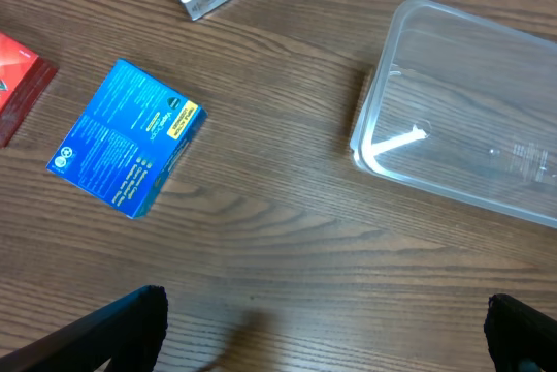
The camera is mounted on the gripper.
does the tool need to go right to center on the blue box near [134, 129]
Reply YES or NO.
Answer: NO
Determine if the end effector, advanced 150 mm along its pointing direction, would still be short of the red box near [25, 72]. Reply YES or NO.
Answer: YES
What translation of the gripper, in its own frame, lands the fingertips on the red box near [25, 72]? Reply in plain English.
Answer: It's 244 mm to the left, 37 mm up and 213 mm forward in the gripper's frame.
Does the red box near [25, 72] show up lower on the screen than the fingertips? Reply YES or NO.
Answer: NO.
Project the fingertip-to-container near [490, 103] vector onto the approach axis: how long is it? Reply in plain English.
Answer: I'd say 284 mm.
